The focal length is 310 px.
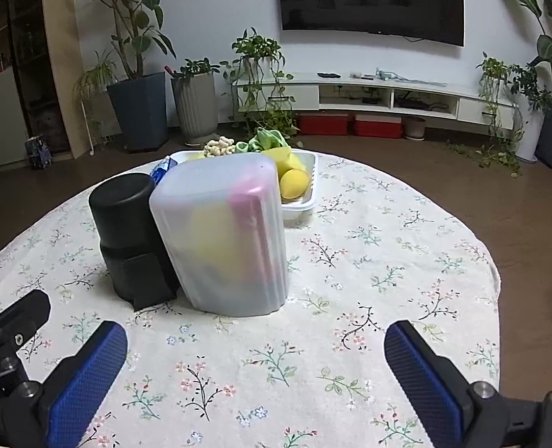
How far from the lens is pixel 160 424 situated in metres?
0.189

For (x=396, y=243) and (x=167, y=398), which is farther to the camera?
(x=396, y=243)

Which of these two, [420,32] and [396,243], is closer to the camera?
[396,243]

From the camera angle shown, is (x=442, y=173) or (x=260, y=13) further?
(x=260, y=13)

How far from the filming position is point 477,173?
63.76 inches

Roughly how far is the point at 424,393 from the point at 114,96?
2.233 m

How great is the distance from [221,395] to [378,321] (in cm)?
15.3

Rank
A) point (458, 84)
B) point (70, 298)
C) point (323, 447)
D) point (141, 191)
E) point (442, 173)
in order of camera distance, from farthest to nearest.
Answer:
point (458, 84), point (442, 173), point (70, 298), point (141, 191), point (323, 447)

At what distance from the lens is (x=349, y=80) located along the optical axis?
5.930 feet

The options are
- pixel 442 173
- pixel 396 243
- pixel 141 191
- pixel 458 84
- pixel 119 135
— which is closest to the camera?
pixel 141 191

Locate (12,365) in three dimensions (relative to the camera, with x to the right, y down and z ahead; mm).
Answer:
(-87, 47, 68)

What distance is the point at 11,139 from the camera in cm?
205.7

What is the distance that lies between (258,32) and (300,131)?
77.2 centimetres

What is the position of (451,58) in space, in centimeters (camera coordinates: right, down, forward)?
(131.9, -123.1, 182.2)

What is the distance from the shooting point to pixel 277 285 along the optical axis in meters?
0.277

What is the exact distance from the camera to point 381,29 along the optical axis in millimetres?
1774

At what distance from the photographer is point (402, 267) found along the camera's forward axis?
32.9 cm

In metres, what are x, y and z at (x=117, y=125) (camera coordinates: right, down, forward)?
(-1.261, -0.809, 2.194)

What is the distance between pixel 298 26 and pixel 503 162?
5.574 ft

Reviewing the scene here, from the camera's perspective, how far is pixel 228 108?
6.893 feet

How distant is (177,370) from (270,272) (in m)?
0.116

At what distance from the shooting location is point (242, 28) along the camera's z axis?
6.099 ft

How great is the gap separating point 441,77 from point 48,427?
2542 mm
